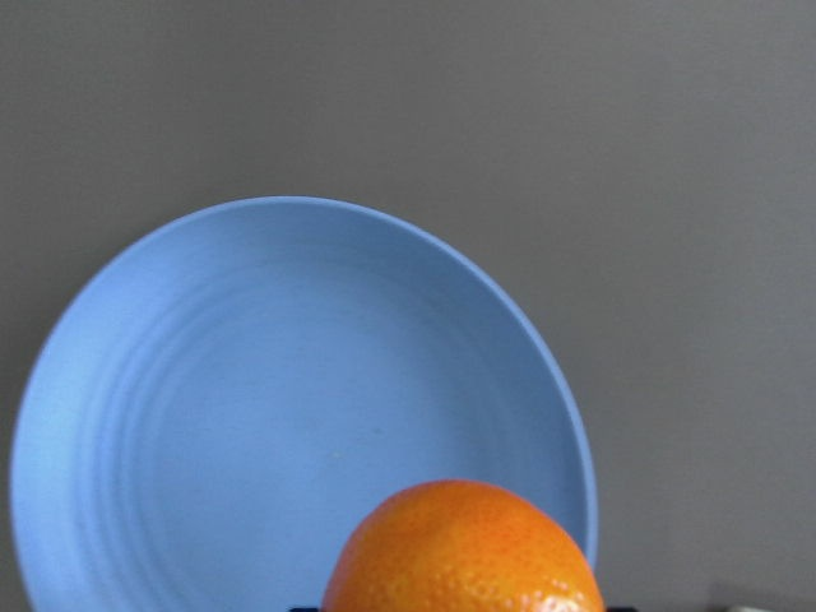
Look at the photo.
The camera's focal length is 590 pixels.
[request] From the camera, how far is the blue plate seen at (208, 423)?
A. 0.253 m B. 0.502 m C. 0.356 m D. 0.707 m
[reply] A.
